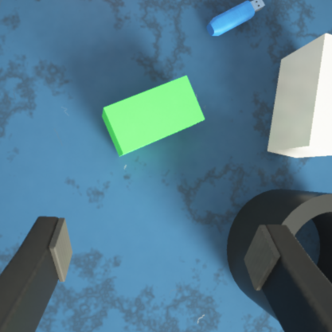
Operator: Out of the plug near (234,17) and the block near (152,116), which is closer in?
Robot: the block
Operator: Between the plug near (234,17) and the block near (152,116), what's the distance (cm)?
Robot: roughly 11.2 cm
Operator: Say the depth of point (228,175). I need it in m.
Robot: roughly 0.216 m
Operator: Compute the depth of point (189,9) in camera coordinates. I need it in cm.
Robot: roughly 20.9 cm
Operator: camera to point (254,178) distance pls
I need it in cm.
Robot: roughly 22.3 cm
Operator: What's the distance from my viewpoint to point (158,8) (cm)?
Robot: roughly 20.2 cm
